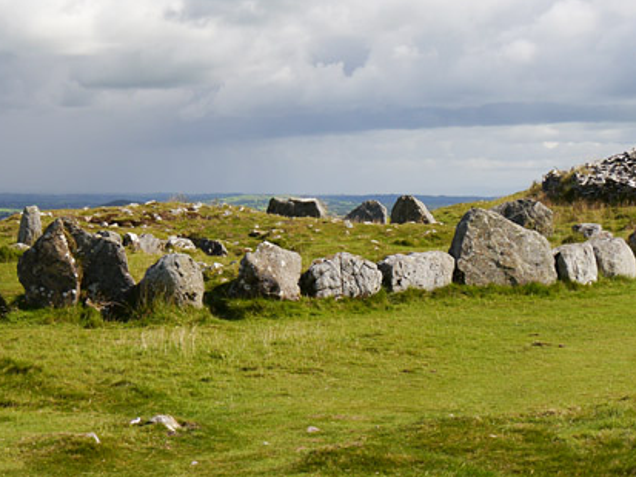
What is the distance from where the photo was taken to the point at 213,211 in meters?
49.3

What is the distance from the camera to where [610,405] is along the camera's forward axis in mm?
14644

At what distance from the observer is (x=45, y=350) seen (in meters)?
20.4

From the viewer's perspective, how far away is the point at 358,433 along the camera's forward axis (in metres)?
14.4

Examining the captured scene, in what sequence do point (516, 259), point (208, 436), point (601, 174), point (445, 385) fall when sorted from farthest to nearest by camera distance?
1. point (601, 174)
2. point (516, 259)
3. point (445, 385)
4. point (208, 436)

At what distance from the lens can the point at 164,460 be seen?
13377 millimetres

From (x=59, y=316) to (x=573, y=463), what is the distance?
16.0 m

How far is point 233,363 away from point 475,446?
7966mm

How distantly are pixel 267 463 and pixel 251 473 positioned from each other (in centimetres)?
46

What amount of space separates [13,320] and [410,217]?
30658 mm

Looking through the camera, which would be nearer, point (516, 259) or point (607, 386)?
point (607, 386)

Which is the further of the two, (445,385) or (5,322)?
(5,322)

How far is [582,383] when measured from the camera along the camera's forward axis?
17582mm

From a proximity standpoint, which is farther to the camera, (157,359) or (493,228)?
(493,228)

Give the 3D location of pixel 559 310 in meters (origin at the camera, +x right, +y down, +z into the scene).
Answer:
(6.80, 2.10, 25.88)

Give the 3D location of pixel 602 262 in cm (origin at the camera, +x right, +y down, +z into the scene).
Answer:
(923, 86, 3014)

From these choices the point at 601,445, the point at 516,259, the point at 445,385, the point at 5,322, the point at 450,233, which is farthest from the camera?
the point at 450,233

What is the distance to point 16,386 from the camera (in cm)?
1773

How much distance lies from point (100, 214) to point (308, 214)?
13.3m

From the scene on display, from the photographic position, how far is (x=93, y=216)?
46.0m

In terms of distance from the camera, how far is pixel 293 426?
15112 millimetres

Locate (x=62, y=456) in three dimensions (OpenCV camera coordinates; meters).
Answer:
(-4.06, 3.47, 13.22)

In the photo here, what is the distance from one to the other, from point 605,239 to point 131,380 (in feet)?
61.9
